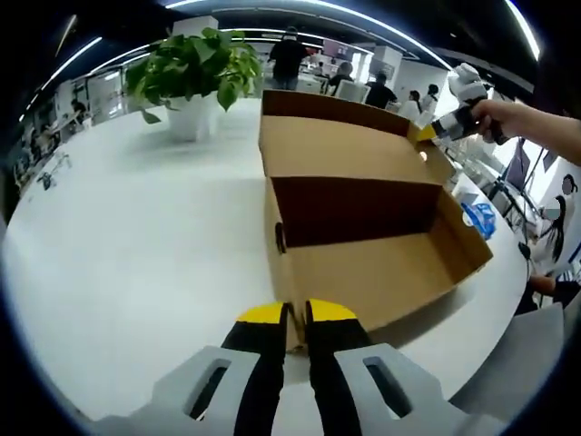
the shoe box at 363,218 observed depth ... 246 millimetres
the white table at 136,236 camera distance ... 203 millimetres
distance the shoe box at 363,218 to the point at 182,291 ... 242 millimetres
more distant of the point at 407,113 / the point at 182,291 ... the point at 407,113
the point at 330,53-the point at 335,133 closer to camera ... the point at 335,133
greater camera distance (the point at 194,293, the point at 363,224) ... the point at 363,224
